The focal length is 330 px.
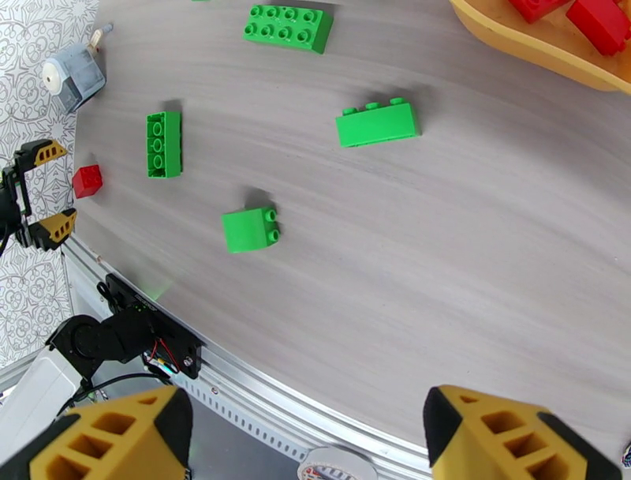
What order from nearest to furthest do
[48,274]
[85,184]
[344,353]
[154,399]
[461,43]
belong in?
[154,399] < [461,43] < [344,353] < [85,184] < [48,274]

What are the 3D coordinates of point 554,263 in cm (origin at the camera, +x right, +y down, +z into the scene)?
(16.6, 1.4, 18.1)

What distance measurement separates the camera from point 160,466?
0.063 meters

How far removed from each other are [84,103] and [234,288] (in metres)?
0.334

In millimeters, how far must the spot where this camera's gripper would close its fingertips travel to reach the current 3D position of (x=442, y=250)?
161

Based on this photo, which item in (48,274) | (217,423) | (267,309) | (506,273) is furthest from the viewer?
(48,274)

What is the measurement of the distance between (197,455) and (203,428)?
115mm

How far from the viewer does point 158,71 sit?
28.6 cm

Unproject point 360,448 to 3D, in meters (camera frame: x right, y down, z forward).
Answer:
(0.052, 0.220, 0.303)

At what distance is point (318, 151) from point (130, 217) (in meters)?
0.262

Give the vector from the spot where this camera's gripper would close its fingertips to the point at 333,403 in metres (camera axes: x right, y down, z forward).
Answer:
(0.018, 0.109, 0.210)

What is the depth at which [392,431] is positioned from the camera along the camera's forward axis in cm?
27.9

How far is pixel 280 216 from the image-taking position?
26.7 centimetres

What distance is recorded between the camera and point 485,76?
0.171m

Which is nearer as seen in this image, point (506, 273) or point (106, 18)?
point (506, 273)

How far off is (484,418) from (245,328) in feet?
0.913

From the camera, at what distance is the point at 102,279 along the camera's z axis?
0.446 metres

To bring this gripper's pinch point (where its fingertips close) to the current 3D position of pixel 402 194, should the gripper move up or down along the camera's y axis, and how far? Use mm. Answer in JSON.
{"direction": "up", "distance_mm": 82}

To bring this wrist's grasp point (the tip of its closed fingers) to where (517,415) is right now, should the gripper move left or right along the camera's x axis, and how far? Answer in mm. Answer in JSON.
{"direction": "right", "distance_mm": 50}

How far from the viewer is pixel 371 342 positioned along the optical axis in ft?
0.857

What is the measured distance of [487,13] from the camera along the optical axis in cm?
15.1

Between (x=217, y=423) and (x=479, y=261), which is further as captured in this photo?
(x=217, y=423)

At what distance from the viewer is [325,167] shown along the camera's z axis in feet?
0.783

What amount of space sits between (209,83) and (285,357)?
0.264 meters

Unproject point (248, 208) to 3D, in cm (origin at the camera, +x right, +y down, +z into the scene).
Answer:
(-5.4, -2.9, 27.8)

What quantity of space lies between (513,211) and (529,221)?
14 millimetres

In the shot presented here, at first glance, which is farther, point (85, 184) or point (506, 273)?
point (85, 184)
